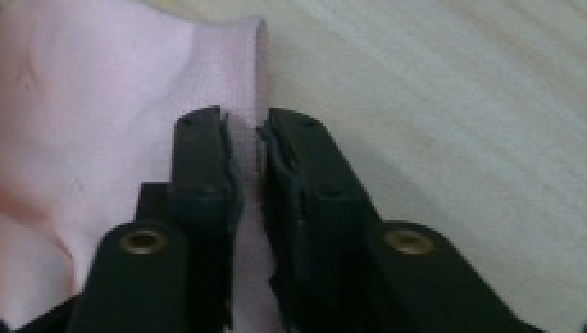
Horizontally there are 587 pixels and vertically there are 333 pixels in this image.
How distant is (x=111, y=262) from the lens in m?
0.065

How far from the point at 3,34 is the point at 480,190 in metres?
0.102

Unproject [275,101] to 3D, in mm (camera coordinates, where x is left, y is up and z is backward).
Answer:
(4, 14, -118)

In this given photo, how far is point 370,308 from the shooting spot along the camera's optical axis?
74mm

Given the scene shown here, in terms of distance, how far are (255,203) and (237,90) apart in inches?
0.77

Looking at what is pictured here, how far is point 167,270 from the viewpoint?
65 mm

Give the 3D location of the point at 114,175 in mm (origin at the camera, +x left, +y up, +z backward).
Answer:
(33, -2, -98)

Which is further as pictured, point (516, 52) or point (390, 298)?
point (516, 52)

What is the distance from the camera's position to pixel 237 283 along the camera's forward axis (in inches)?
3.62

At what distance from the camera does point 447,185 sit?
11.8 cm

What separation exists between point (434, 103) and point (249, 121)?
44 millimetres

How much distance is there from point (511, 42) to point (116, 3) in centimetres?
8.2

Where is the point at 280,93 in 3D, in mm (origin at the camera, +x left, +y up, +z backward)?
(3, 16, -120)

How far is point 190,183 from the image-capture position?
0.075 m

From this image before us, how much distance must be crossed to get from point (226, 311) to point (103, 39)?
0.193 feet

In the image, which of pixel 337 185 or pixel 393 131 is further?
pixel 393 131

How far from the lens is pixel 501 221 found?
0.383 feet

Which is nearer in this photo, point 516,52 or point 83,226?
point 83,226

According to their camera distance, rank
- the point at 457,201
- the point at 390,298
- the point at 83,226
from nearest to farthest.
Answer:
the point at 390,298, the point at 83,226, the point at 457,201

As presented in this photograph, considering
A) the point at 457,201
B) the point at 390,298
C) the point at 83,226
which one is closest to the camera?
the point at 390,298

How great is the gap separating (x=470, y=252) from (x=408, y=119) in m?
0.028

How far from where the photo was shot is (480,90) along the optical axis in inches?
4.77

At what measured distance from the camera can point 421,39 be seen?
0.123 m
